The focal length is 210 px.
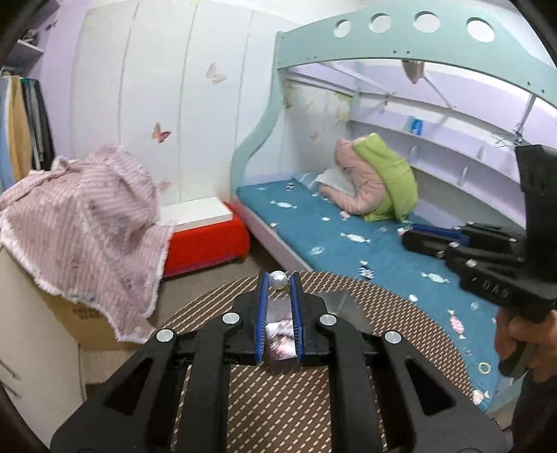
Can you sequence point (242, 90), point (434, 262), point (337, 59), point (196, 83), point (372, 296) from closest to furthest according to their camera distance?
1. point (372, 296)
2. point (337, 59)
3. point (434, 262)
4. point (196, 83)
5. point (242, 90)

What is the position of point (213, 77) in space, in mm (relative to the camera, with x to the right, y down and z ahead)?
(-410, -928, 1078)

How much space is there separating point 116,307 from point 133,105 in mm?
1084

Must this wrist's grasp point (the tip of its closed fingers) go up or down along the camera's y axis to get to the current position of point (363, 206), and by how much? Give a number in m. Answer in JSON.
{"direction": "up", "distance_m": 0.151}

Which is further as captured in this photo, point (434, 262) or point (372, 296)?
point (434, 262)

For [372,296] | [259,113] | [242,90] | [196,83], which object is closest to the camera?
[372,296]

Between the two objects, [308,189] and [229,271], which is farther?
[308,189]

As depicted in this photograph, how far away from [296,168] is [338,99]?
30.36 inches

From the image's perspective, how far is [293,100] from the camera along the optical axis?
4.744ft

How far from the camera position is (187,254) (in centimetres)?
118.1

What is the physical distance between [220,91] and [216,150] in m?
0.406

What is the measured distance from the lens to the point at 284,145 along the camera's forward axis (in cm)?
160.6

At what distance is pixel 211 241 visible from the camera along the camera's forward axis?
1243 millimetres

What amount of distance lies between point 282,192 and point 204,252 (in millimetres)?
694

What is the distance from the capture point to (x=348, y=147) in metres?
1.358

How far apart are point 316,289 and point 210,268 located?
1.126 m

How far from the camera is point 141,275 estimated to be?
80.0 cm

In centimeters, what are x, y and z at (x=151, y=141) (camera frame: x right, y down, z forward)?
(-77.7, -50.9, 107.3)

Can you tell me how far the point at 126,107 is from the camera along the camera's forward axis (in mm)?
875

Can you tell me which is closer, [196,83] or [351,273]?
[351,273]

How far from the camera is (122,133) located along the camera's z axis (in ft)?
3.062

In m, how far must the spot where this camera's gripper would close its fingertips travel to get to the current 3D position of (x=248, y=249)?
1.343

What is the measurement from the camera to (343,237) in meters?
1.106

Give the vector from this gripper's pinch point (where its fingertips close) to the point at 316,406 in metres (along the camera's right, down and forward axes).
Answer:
(0.050, 0.206, 0.072)

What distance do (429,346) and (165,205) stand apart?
1.522m

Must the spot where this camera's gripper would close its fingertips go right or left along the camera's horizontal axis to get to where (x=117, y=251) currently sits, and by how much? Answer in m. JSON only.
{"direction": "left", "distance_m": 0.641}

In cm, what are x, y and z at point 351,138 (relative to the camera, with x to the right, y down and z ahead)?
(70.4, -83.0, 186.9)
